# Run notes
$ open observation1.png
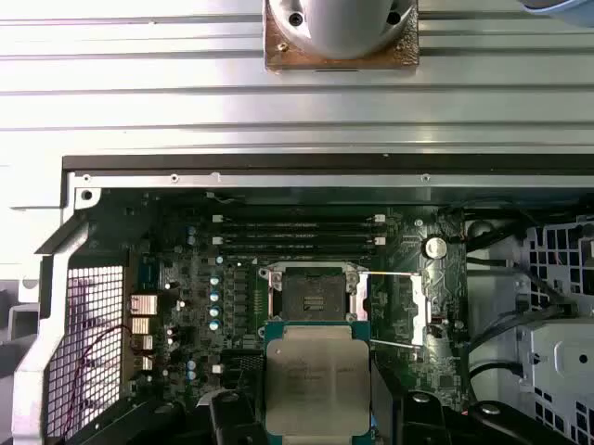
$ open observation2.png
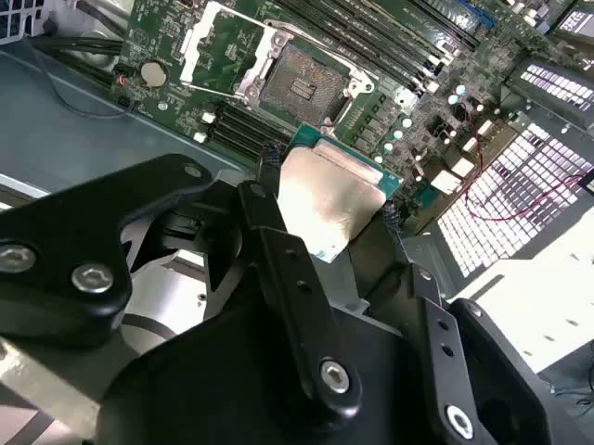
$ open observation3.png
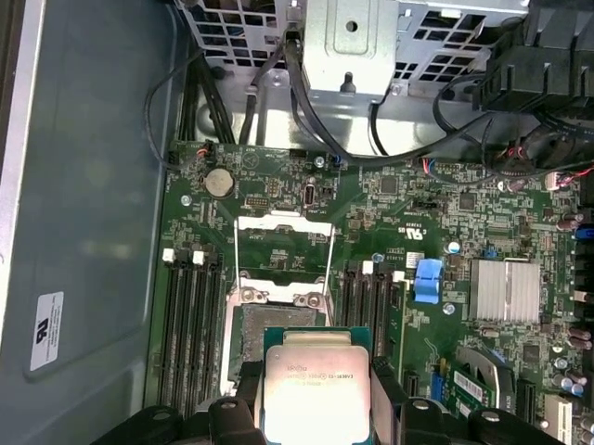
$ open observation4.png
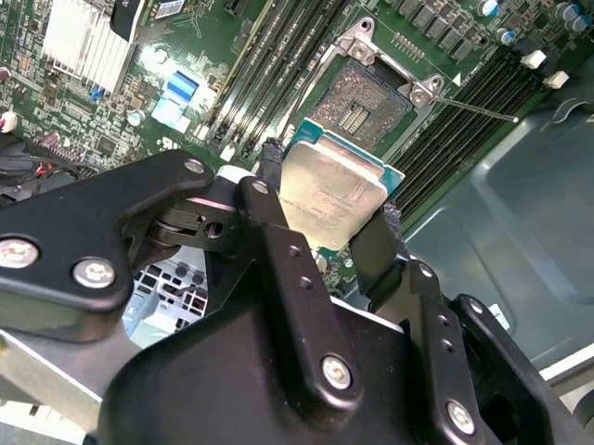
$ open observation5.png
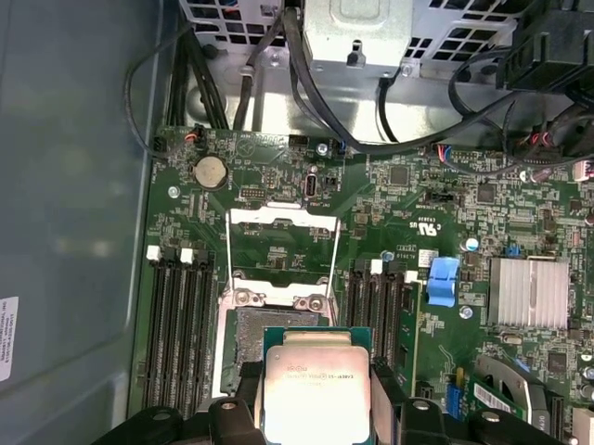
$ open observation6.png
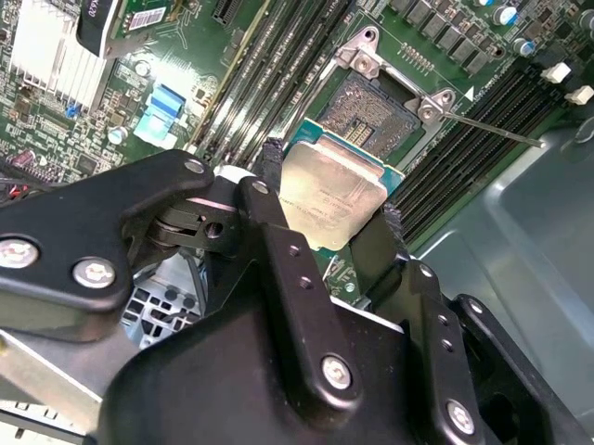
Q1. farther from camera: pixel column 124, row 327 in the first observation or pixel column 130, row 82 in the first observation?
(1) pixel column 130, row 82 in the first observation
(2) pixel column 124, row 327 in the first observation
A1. (1) pixel column 130, row 82 in the first observation

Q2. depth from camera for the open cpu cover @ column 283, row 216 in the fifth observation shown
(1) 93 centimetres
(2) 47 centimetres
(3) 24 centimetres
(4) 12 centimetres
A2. (3) 24 centimetres

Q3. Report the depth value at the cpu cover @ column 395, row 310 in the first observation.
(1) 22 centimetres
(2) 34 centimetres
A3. (2) 34 centimetres

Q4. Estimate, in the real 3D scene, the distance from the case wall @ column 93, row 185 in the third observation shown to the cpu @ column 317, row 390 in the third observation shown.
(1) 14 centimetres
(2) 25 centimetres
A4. (1) 14 centimetres

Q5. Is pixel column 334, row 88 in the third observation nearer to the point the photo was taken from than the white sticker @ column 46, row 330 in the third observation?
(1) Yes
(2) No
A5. (2) No

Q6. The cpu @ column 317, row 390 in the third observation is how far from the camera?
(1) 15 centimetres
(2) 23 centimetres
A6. (1) 15 centimetres

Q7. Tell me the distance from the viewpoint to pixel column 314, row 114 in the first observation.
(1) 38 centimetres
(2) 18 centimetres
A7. (1) 38 centimetres

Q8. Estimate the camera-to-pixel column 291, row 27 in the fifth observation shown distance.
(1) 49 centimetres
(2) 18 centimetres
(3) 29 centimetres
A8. (2) 18 centimetres

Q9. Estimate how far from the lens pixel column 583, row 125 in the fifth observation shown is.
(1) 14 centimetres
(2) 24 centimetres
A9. (2) 24 centimetres

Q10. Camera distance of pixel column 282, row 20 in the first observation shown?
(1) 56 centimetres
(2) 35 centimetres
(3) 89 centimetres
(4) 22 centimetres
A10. (2) 35 centimetres

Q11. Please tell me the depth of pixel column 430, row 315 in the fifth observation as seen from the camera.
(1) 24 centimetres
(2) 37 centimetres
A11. (1) 24 centimetres

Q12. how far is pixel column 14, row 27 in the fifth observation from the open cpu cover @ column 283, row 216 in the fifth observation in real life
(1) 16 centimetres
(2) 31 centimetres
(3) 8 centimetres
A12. (1) 16 centimetres

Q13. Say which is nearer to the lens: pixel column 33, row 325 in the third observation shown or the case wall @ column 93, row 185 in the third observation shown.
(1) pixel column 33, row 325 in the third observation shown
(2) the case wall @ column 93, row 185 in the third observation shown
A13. (1) pixel column 33, row 325 in the third observation shown

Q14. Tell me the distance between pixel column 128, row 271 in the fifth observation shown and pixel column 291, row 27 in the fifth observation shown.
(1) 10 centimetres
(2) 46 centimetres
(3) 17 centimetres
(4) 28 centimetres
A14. (3) 17 centimetres

